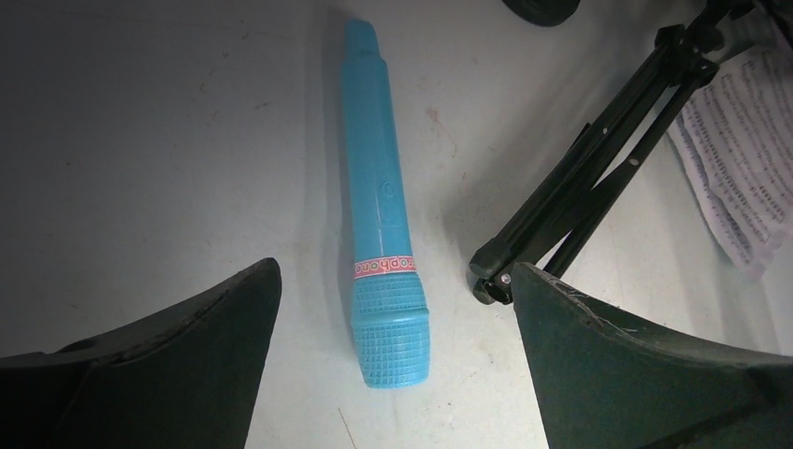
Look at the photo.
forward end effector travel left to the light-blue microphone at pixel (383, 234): 6 cm.
